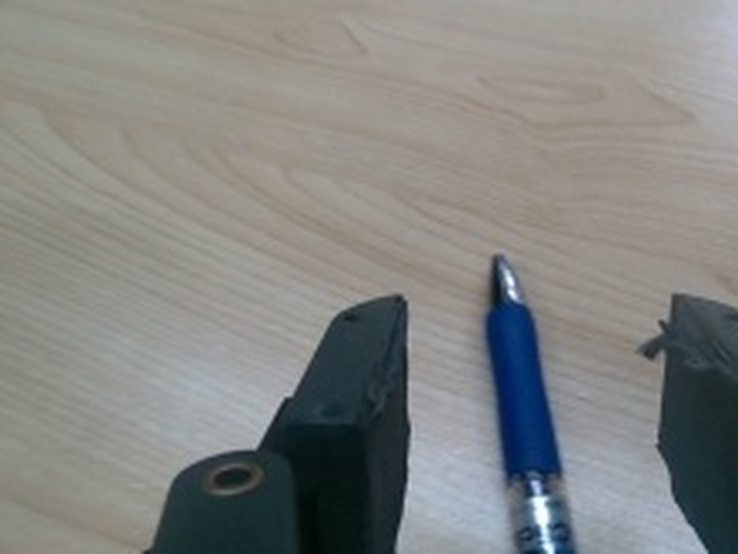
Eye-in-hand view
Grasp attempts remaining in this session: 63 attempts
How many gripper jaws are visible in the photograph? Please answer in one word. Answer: Two
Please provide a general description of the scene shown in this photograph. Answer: The photograph shows a light wood-grain surface with a pen lying on it, its metallic tip pointing away from the camera. The pen has a blue grip and lies between the dark jaws of a gripper, which are visible in the lower part of the image.
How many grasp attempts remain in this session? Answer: There are 63 grasp attempts remaining in this session.
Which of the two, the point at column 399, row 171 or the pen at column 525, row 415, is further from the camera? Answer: the point at column 399, row 171
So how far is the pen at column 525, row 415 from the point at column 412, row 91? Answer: about 11.0 cm
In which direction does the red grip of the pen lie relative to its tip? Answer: The grip is blue, not red.
